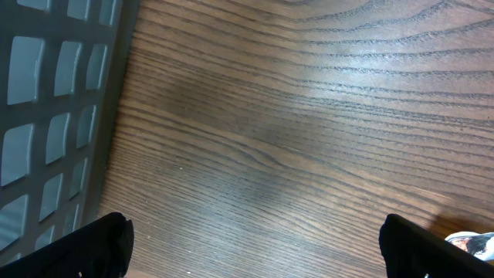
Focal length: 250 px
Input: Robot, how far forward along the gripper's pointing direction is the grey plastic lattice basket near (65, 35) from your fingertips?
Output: 44 mm
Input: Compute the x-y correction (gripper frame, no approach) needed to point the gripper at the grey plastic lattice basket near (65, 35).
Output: left 77 mm, up 65 mm
